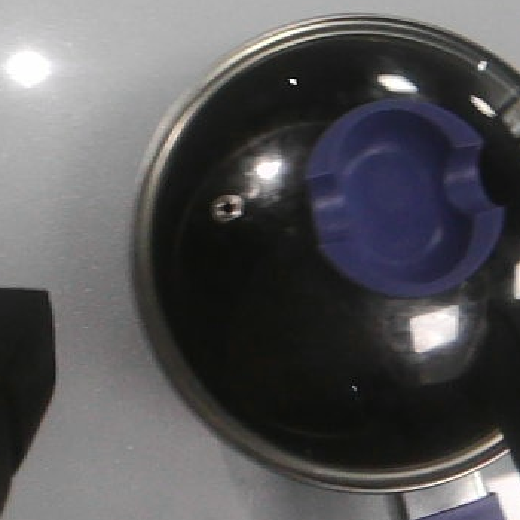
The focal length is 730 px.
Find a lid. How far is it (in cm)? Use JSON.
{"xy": [364, 180], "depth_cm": 21.7}
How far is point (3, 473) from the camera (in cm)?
9.0
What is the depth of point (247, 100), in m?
0.278
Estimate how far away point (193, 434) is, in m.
0.323
